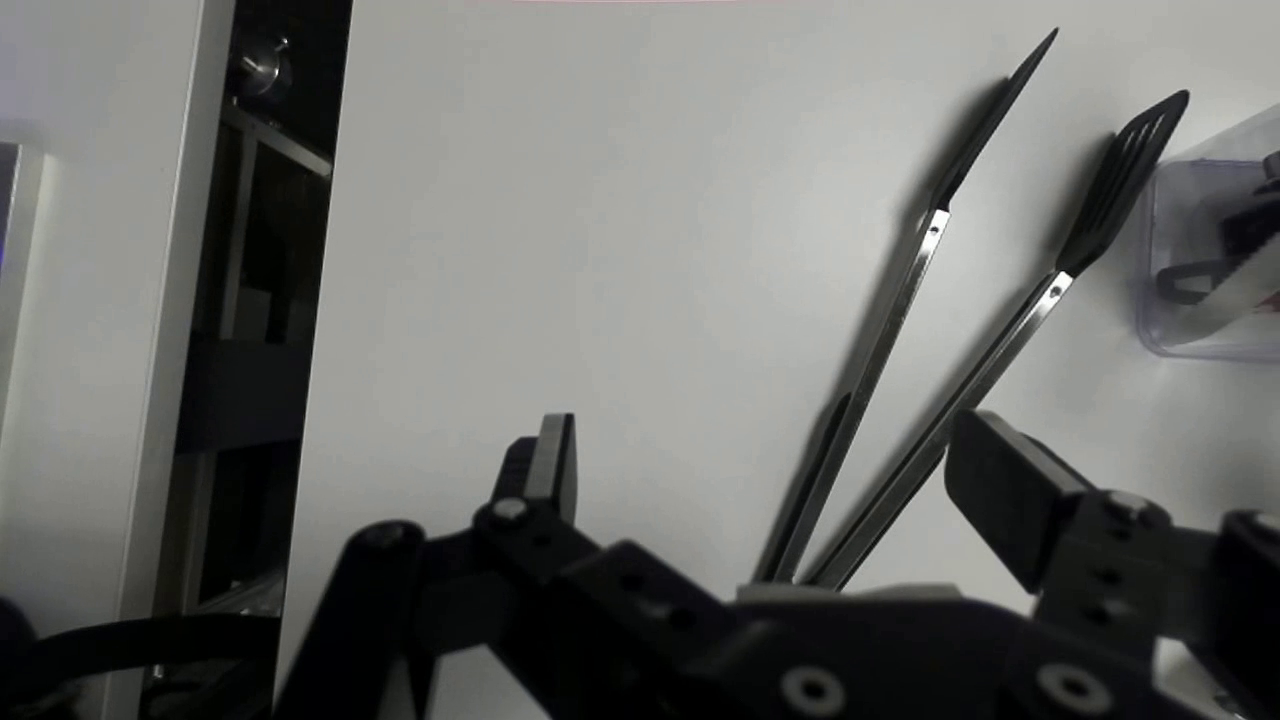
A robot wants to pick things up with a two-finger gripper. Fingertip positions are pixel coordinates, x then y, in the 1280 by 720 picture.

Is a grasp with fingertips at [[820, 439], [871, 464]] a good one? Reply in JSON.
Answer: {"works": false, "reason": "off_balance"}

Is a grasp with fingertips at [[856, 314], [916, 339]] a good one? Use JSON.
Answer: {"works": true}

